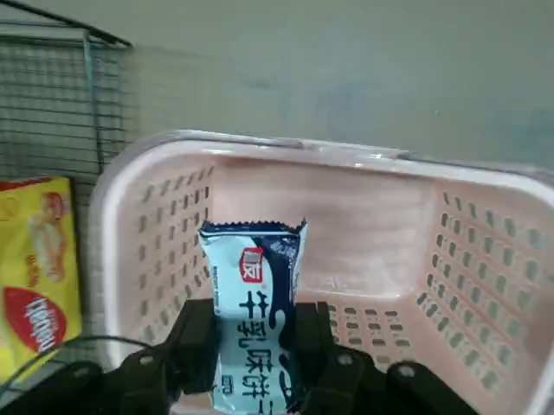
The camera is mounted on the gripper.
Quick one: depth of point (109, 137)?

36.3 centimetres

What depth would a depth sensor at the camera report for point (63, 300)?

38.0 centimetres

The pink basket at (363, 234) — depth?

36.3 centimetres

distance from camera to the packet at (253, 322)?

12.0 centimetres

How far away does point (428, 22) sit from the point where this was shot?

31.1 centimetres

